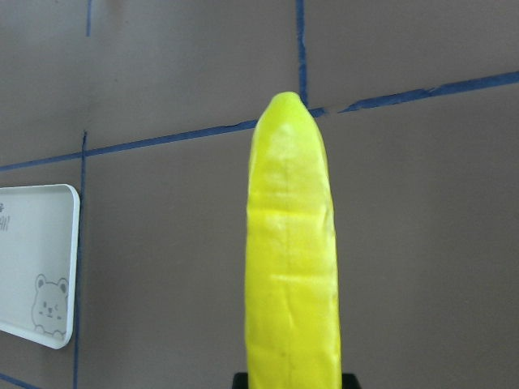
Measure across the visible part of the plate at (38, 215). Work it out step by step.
Actual size ≈ 27.3 cm
Edges: (39, 185), (39, 343)
Apparent size = 343 - 185 = 158 px
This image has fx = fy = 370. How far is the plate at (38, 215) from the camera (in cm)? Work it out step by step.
Depth = focal length * actual size / apparent size = 370 * 27.3 / 158 = 63.9 cm
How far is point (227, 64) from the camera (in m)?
0.482
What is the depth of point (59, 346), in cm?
60.4
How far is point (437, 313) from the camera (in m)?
0.334
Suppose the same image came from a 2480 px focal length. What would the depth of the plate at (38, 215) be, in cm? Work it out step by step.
Depth = focal length * actual size / apparent size = 2480 * 27.3 / 158 = 428.5 cm
